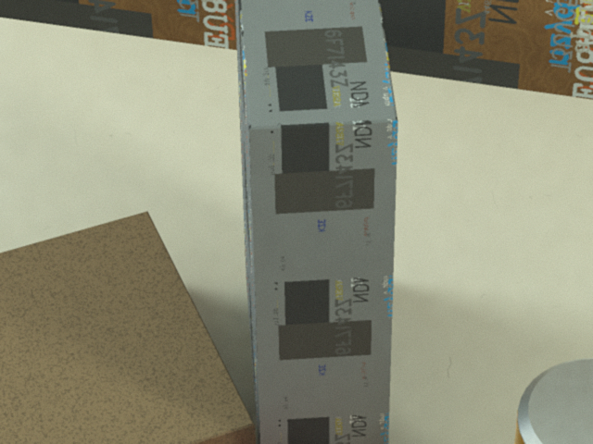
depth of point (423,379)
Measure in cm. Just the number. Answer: 103.9
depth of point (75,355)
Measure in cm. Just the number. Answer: 98.7
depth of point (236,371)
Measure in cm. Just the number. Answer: 104.4
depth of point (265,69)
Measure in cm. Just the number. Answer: 84.0
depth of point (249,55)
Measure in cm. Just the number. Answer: 84.7
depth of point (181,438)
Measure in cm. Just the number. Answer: 95.2
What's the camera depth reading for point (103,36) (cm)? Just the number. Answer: 122.4
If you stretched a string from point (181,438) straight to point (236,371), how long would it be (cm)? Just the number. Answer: 9.8
